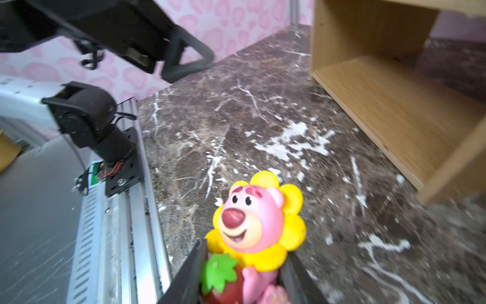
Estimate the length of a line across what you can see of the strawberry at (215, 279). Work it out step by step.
Real size ≈ 1.7 cm
Edges: (201, 279), (243, 279)
Apparent size = 243 - 201 = 42 px
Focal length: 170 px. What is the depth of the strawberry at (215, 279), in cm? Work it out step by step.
Distance = focal length · real size / apparent size = 170 · 1.7 / 42 = 6.9 cm
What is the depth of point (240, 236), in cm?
7.8
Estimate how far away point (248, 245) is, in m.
0.077
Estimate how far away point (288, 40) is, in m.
0.620
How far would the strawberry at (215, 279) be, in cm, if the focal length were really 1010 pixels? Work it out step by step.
Distance = focal length · real size / apparent size = 1010 · 1.7 / 42 = 40.9 cm
